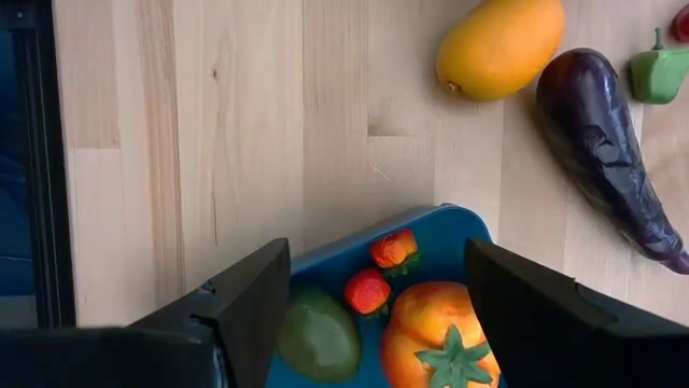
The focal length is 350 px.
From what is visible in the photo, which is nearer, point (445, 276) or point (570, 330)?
point (570, 330)

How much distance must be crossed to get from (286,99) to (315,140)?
1.41 inches

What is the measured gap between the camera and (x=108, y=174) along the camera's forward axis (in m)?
0.264

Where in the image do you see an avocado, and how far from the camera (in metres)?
(318,336), 0.216 metres

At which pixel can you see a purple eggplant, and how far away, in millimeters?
[608,151], 203 millimeters

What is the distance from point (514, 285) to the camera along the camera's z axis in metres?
0.079

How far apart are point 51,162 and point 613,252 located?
1.382ft

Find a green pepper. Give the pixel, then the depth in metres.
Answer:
(658, 70), 0.213 metres

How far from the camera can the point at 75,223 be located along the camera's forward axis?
0.270m

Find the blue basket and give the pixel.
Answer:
[452, 233]

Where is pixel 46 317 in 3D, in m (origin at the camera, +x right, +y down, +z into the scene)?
(-0.239, 0.099, 0.280)

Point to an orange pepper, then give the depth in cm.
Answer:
(441, 334), 19.7 cm

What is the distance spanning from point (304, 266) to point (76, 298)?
21.0 centimetres

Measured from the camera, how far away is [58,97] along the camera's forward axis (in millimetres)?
259

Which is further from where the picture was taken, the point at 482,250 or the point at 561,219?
the point at 561,219

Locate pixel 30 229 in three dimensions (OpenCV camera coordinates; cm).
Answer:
(-24.4, 2.6, 27.1)

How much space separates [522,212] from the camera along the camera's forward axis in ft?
0.814

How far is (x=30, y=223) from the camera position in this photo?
27.0 cm

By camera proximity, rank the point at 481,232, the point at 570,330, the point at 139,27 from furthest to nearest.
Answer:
the point at 139,27 > the point at 481,232 > the point at 570,330

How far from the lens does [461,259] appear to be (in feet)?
0.810

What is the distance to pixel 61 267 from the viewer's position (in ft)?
0.899

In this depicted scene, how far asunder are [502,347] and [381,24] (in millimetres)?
219
